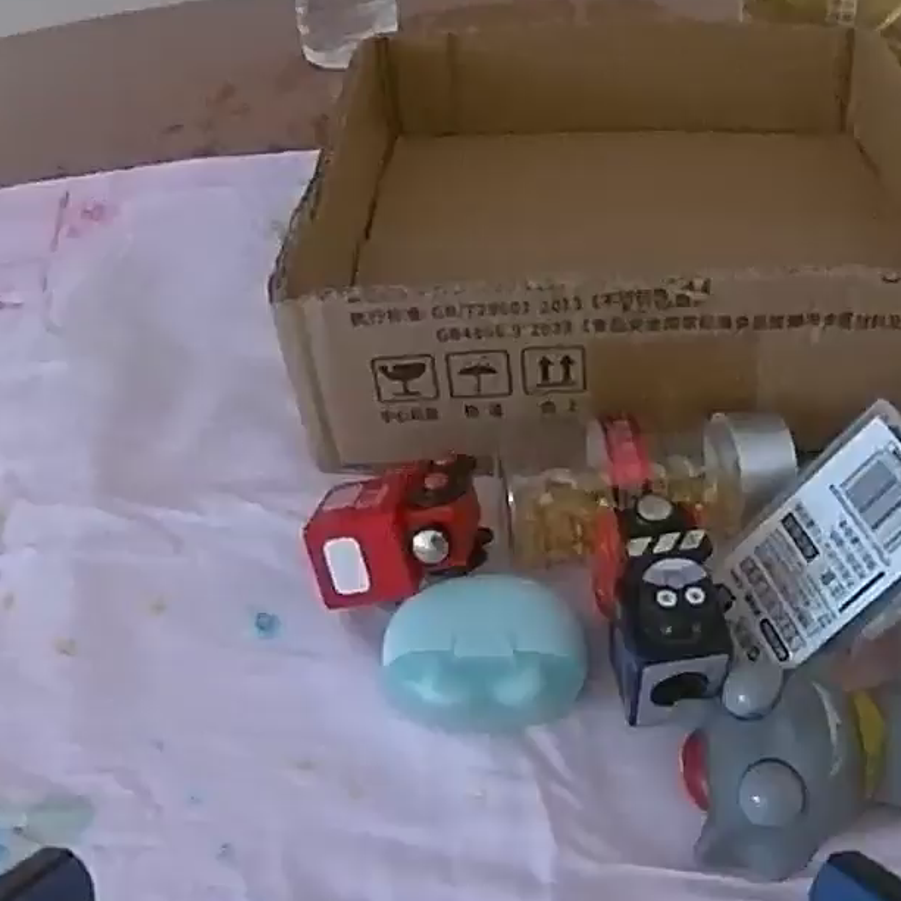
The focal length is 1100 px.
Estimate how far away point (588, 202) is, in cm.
46.8
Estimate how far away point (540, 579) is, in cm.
34.7
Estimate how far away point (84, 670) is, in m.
0.332
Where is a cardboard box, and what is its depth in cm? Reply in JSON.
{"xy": [666, 221], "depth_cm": 45.4}
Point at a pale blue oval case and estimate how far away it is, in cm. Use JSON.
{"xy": [478, 651], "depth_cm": 30.5}
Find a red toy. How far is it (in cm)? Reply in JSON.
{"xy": [396, 532], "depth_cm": 31.5}
